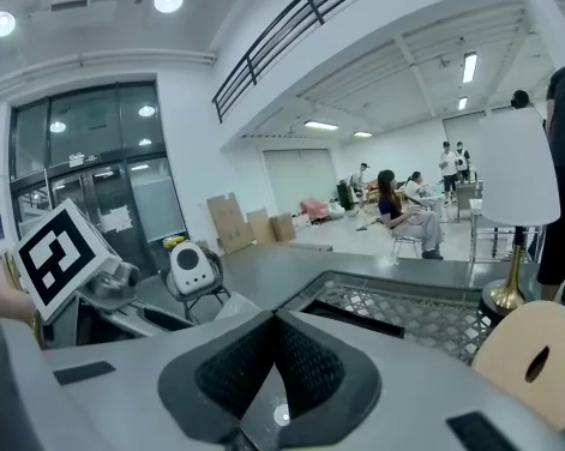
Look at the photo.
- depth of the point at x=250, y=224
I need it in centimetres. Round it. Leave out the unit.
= 441
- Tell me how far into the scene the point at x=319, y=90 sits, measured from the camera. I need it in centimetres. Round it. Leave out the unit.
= 268
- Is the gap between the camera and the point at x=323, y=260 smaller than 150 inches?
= Yes.
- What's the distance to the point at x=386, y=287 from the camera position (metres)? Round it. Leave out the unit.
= 0.48
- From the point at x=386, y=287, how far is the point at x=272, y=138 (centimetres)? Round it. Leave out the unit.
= 515
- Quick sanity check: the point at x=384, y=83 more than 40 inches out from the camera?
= Yes.
